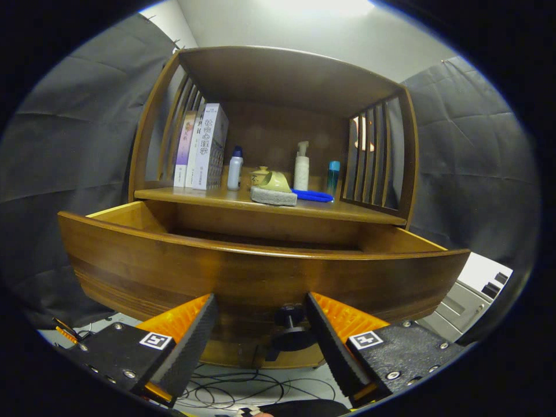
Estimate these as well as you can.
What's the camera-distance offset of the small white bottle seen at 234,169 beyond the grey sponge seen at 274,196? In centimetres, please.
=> 19.1
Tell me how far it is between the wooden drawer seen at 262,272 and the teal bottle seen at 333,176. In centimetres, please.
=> 50.1
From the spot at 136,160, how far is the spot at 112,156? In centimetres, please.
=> 65.3
